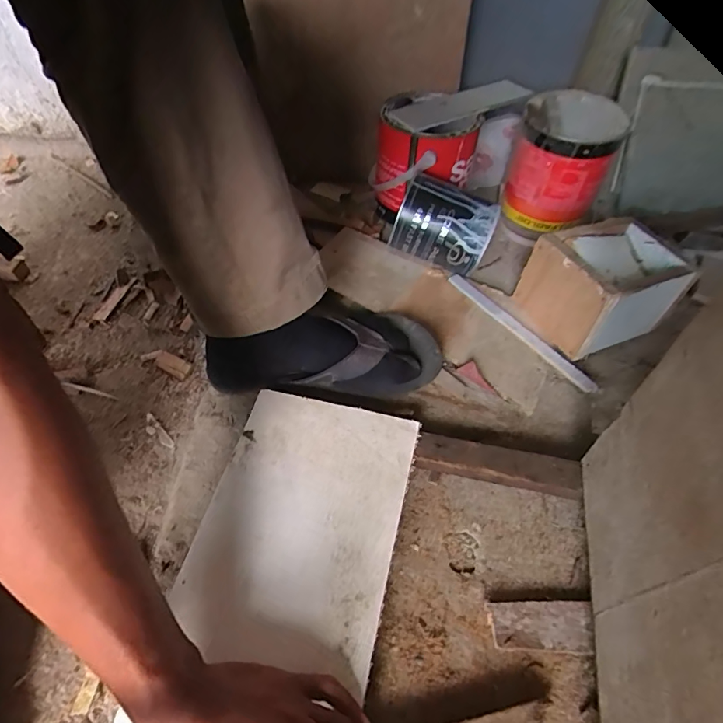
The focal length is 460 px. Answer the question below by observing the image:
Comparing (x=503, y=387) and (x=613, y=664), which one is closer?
(x=613, y=664)

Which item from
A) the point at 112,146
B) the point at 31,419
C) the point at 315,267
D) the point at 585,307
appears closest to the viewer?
the point at 31,419

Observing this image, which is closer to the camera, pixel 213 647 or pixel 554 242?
pixel 213 647

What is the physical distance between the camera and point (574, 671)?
0.375m

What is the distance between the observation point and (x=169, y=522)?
442mm

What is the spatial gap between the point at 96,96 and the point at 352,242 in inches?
16.14

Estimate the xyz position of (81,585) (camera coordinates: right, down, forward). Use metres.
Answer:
(-0.151, 0.120, 0.245)

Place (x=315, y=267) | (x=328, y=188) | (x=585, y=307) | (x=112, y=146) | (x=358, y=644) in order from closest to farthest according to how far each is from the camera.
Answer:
(x=112, y=146)
(x=358, y=644)
(x=315, y=267)
(x=585, y=307)
(x=328, y=188)

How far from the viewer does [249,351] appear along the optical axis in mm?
495

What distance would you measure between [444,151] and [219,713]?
655mm

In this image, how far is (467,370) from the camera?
1.787 ft

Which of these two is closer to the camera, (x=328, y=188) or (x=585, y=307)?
(x=585, y=307)

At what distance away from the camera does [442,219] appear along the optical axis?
598mm

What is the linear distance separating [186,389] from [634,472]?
48.9cm

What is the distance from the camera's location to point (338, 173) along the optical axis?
810 millimetres

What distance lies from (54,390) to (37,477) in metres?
0.044

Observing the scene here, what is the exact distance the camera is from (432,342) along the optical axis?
529 mm

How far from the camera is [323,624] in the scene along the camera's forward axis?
0.363m

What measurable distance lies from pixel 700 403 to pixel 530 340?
31.2 cm

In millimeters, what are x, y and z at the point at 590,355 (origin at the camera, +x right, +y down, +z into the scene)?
(296, -8, 590)

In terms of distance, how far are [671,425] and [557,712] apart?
9.63 inches

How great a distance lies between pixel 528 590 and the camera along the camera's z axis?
0.409 metres

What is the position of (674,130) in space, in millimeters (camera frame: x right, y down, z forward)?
(520, -383, 758)
